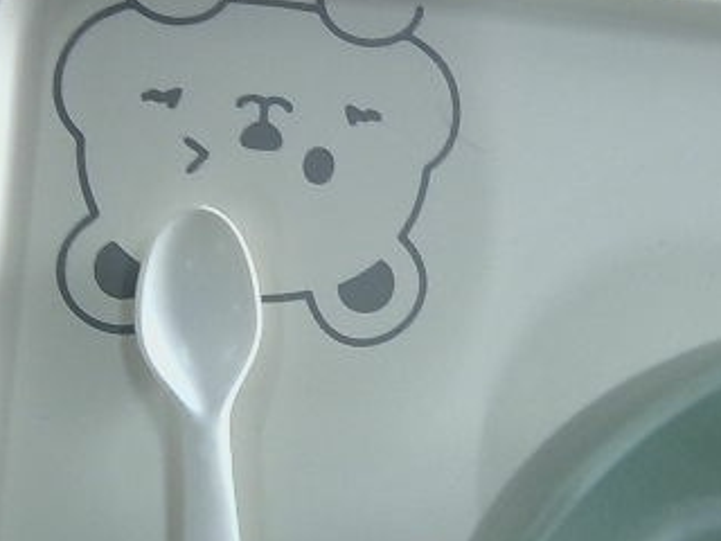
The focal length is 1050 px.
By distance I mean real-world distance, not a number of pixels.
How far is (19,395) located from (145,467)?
3.8 cm

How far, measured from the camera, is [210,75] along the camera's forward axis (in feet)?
0.926

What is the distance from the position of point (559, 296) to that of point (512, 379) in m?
0.028

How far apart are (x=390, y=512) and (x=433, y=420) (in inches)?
1.12

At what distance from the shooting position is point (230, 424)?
0.946 feet

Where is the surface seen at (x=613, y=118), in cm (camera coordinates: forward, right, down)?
(31.0, 7.5, -4.5)

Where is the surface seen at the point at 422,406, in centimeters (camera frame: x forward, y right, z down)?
(30.1, 1.8, 3.9)

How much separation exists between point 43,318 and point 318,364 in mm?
75

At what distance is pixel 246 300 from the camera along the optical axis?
0.919 feet

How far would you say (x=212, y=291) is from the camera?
27.7 cm

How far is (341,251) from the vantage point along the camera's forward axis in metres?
0.293

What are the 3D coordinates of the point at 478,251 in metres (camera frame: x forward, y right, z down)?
(0.303, 0.034, -0.006)

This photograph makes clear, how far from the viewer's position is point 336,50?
0.950 feet

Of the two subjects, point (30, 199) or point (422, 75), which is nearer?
point (30, 199)

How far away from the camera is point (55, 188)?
0.275 m

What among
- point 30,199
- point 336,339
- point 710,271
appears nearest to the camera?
point 30,199

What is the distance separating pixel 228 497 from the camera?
28.1cm

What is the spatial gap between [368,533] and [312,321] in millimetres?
62

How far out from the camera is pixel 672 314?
1.042ft

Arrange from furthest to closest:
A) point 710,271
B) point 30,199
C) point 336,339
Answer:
1. point 710,271
2. point 336,339
3. point 30,199

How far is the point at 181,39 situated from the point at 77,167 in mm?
44

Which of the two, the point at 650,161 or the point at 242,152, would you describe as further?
the point at 650,161

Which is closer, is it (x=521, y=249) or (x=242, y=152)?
(x=242, y=152)
